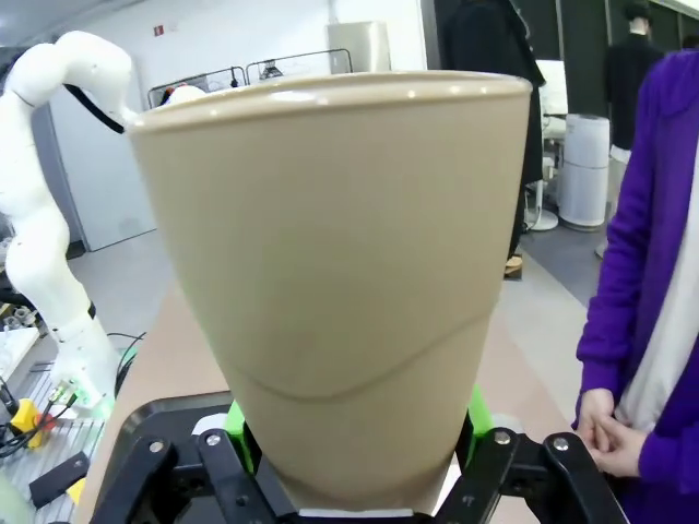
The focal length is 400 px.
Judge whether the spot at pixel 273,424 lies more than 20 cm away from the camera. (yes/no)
No

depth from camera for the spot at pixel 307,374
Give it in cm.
7.3 cm

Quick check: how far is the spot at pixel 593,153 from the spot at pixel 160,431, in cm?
285.6 cm

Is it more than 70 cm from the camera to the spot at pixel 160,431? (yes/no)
No

